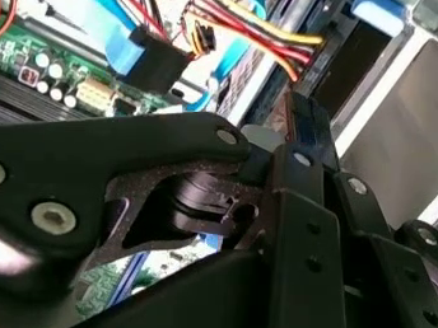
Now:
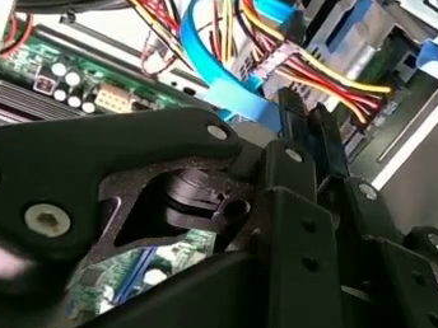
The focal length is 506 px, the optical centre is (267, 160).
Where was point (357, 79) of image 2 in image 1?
[291, 32]
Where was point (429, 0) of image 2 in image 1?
out of view
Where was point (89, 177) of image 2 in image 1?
on the gripper
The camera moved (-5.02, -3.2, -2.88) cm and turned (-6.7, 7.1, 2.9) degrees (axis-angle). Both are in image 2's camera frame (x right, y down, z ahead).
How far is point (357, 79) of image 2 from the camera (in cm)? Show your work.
Same point in image 1: (291, 32)
Lens distortion: small
With the camera's turn undone = (291, 32) rotated by (6.7, -7.1, -2.9) degrees = (220, -33)
Shift in x = 220 - 357 = -137 px
Pixels from centre = 220 - 267 = -47 px
Depth = (focal length * move right - pixels from centre * move ahead) / shift = (506 * (-5.02) - (-47) * (-2.88)) / (-137) = (-2540.12 - 135.36) / (-137) = -2675.48 / (-137) = 19.5 cm
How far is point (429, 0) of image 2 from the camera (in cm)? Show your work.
Same point in image 1: out of view, so can't triangulate
Depth by eye ≈ 16.0 cm
